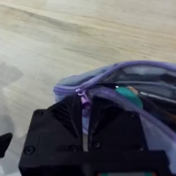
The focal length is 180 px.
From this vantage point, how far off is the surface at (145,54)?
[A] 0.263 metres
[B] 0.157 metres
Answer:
[A]
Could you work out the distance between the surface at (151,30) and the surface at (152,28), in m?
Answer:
0.003 metres
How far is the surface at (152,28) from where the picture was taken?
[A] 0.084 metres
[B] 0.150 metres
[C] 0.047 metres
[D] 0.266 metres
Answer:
[D]
